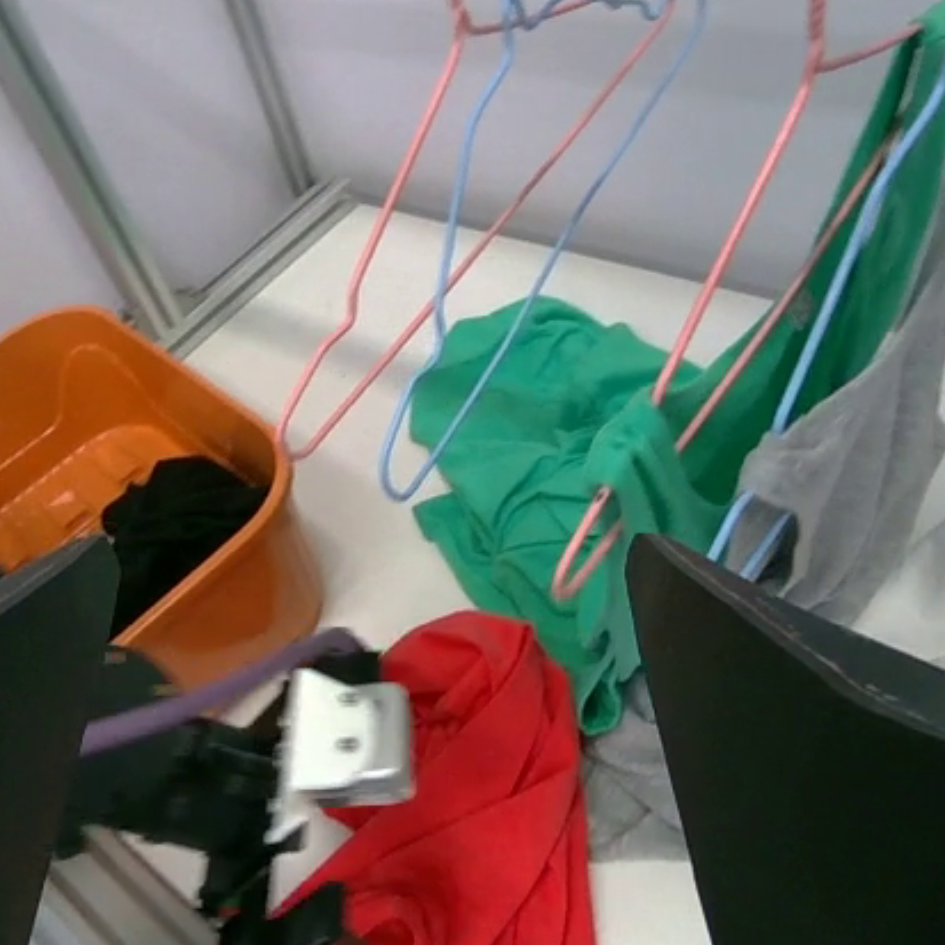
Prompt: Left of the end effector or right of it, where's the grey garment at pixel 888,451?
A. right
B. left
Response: A.

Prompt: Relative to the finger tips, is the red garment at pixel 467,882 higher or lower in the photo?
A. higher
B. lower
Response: B.

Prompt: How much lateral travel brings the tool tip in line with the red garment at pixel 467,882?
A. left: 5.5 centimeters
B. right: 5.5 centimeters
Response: B.

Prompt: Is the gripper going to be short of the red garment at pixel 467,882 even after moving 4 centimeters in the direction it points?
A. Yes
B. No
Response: A.

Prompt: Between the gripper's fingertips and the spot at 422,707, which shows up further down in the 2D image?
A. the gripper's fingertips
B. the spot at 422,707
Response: B.

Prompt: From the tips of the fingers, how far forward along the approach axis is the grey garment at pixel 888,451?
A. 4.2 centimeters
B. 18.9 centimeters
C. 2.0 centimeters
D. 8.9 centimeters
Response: B.

